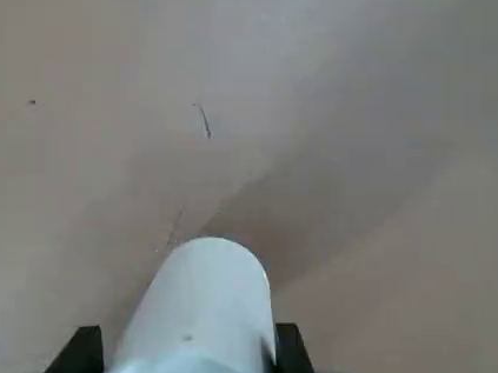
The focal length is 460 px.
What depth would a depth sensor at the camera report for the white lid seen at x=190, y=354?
Approximately 11.5 centimeters
